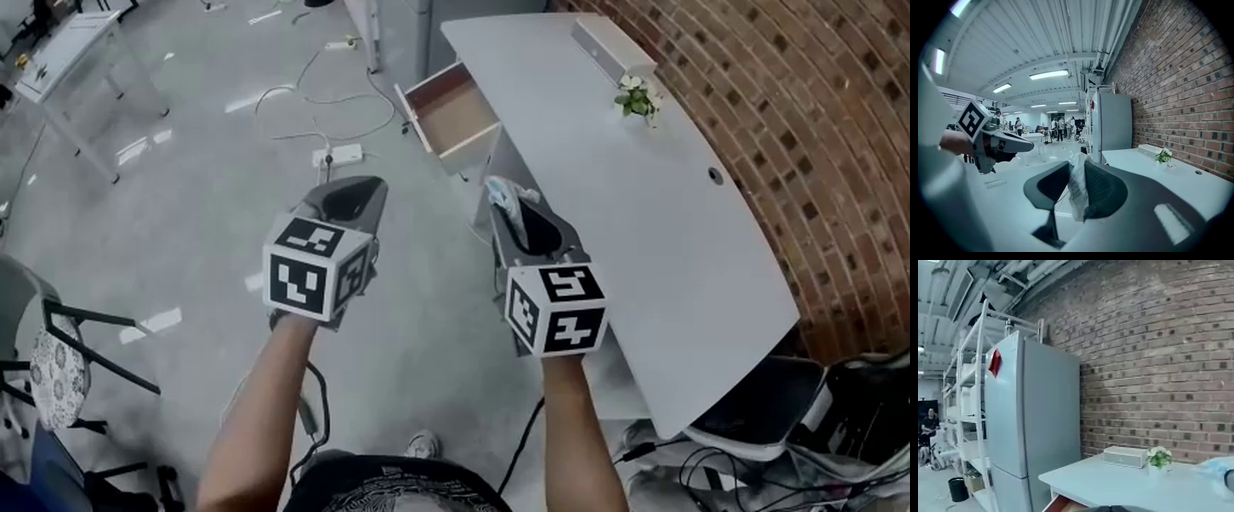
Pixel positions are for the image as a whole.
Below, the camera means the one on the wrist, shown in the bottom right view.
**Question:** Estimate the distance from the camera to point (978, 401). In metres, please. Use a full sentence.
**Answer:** The photo places point (978, 401) at a depth of 1.225 m.

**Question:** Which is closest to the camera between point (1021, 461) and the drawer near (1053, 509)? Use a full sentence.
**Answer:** Between point (1021, 461) and the drawer near (1053, 509), the lens is nearest to the drawer near (1053, 509).

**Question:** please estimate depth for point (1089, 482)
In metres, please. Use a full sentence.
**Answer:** From the lens, point (1089, 482) is about 0.653 m away.

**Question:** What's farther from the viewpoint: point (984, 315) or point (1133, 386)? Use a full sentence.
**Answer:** In this photo, of point (984, 315) and point (1133, 386), the more distant one is point (984, 315).

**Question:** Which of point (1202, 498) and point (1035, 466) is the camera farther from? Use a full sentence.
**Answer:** Between point (1202, 498) and point (1035, 466), the one lying at greater depth is point (1035, 466).

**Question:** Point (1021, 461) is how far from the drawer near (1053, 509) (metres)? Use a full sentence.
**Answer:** The Euclidean distance from the drawer near (1053, 509) to point (1021, 461) measures 0.324 m.

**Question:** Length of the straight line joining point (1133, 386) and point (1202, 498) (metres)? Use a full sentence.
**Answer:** A string stretched from point (1133, 386) to point (1202, 498) would measure 0.776 m.

